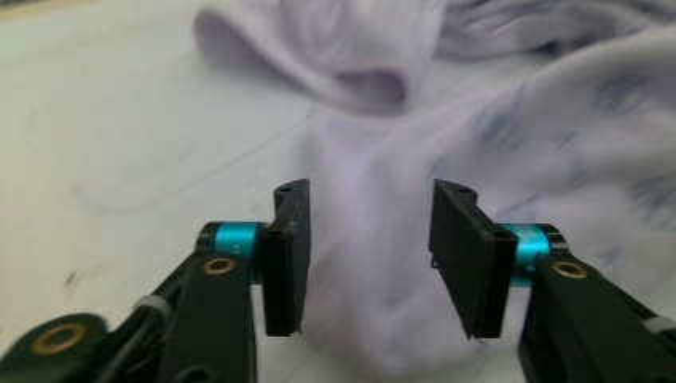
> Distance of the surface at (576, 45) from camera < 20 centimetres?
no
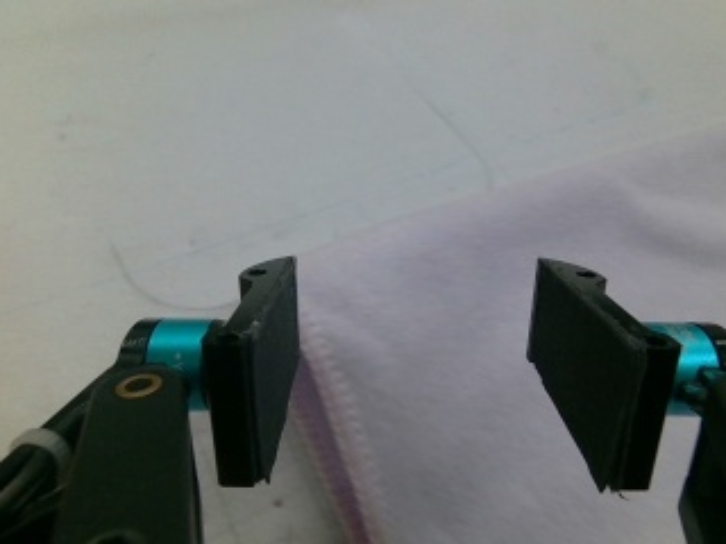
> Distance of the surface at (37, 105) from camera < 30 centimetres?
yes
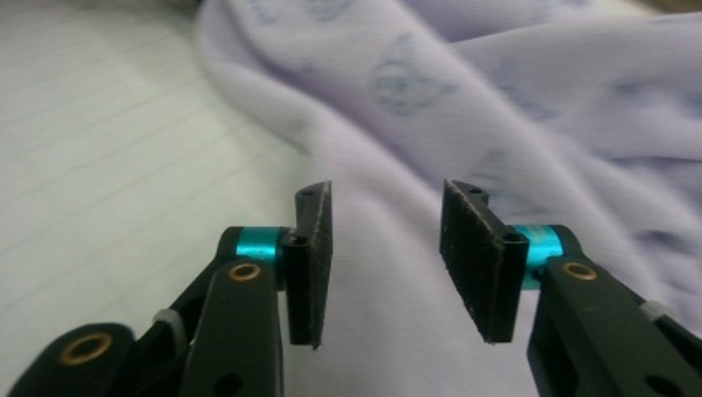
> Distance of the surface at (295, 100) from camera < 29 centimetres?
yes
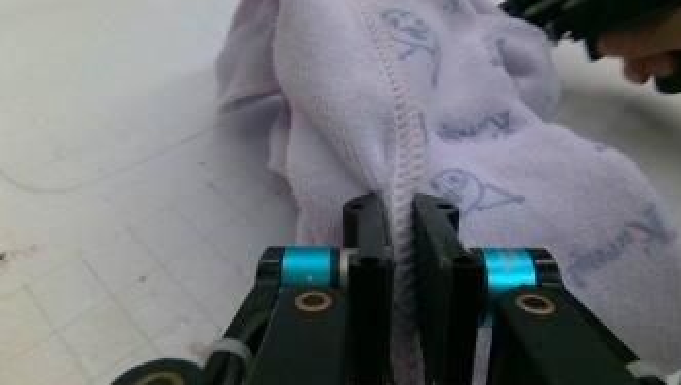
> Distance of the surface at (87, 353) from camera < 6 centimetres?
no
